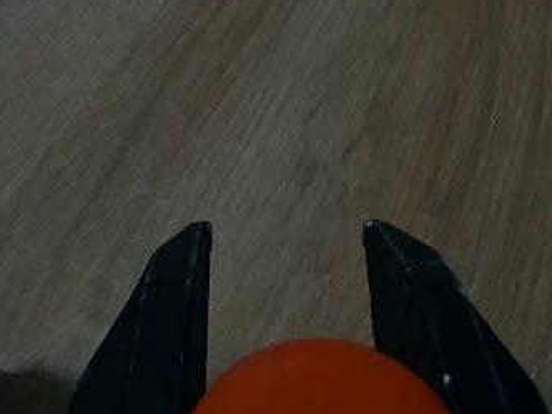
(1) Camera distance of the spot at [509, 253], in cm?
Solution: About 19.7 centimetres
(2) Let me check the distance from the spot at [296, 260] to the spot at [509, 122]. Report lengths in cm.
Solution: About 8.8 centimetres
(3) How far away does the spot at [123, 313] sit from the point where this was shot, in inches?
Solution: About 3.5 inches
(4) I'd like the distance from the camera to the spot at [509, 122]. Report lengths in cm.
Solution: About 22.6 centimetres
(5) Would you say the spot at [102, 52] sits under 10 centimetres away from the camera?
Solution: Nope
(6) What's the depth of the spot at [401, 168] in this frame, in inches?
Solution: About 8.5 inches
